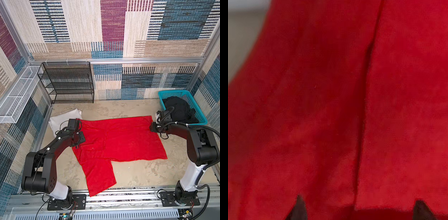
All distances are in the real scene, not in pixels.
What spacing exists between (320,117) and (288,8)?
0.055m

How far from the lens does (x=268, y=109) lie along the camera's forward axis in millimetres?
129

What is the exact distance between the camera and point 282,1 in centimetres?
11.6

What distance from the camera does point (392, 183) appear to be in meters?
0.138

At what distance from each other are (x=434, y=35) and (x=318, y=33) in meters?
0.063

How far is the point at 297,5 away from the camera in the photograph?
0.386 feet

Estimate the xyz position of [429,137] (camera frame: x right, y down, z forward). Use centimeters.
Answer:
(5.1, 1.4, 13.3)

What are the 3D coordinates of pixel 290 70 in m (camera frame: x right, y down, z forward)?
(-0.024, -0.020, 0.126)

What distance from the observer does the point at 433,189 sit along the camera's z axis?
141 mm

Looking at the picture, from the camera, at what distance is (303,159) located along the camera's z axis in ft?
0.447

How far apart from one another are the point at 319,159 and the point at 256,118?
3.9 centimetres

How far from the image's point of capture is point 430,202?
14.3 centimetres

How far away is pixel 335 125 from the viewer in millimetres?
134

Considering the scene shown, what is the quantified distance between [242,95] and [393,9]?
3.49 inches

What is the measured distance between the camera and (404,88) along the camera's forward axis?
0.130m

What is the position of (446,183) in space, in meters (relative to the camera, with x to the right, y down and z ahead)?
(0.063, 0.039, 0.141)

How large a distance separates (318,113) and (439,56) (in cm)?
7.3

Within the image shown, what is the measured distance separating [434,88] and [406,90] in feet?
0.054
